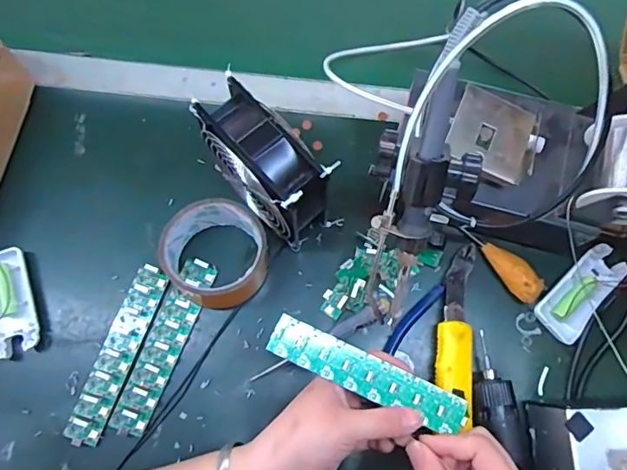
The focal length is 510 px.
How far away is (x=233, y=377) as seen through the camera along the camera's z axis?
45.1 centimetres

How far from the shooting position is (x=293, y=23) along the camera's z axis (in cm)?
88.2

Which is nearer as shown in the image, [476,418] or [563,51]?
[476,418]

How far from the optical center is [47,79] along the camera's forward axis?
0.526 m

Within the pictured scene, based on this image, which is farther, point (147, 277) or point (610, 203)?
point (147, 277)

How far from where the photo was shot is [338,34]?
92.2 cm

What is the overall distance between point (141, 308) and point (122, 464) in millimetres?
130

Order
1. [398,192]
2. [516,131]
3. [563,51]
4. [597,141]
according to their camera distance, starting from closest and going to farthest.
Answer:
[398,192] → [597,141] → [516,131] → [563,51]

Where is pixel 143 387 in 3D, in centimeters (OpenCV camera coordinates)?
(-14.6, 13.1, 44.1)

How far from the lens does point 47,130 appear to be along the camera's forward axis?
0.512m

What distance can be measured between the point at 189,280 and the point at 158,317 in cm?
4.4

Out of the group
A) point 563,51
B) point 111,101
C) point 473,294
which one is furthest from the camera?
point 563,51

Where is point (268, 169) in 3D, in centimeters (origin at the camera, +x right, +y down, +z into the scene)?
(-3.4, -5.0, 39.0)

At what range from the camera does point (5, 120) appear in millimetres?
493

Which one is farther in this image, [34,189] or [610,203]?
[34,189]

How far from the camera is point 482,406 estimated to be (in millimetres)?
419

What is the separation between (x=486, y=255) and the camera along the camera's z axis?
0.467m

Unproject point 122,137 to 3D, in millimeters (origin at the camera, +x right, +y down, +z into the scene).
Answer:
(-190, -97, 512)

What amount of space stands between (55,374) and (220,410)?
14.8 centimetres

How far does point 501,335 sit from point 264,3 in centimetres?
66.1

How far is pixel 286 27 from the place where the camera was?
0.881m

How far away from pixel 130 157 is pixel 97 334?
0.171 metres

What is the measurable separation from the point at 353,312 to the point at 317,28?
2.064 ft
